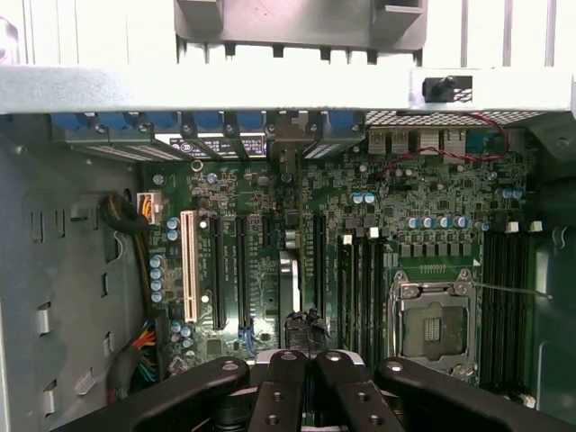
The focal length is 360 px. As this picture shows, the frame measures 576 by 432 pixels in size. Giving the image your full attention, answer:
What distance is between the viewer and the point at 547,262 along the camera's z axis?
11.57 inches

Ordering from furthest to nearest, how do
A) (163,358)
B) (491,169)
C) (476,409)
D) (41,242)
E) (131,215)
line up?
(491,169) → (163,358) → (131,215) → (41,242) → (476,409)

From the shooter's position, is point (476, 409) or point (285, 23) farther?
point (285, 23)

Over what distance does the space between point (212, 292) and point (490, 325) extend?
235 millimetres

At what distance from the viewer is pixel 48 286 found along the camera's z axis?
16.5 centimetres

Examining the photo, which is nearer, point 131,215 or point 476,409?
point 476,409

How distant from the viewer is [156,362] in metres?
0.263

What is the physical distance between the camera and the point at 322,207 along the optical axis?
0.285 m

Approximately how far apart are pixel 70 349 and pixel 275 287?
0.487ft

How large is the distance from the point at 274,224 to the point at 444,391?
0.209m

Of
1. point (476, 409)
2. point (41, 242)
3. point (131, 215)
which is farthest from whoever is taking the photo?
point (131, 215)

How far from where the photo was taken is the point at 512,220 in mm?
293

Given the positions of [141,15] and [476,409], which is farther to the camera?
[141,15]

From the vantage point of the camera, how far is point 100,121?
0.157m

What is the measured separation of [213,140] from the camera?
0.613ft

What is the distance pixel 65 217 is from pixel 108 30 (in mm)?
185

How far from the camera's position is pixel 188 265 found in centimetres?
27.2

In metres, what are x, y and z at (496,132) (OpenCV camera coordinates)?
(0.167, -0.070, 0.281)

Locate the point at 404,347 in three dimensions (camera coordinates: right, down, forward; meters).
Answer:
(0.098, 0.107, 0.295)

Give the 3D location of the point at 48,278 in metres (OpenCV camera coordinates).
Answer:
(-0.113, 0.028, 0.165)

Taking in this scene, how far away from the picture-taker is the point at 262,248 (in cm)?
28.5

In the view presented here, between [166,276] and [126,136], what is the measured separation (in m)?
0.142

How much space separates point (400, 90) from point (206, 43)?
21.2cm
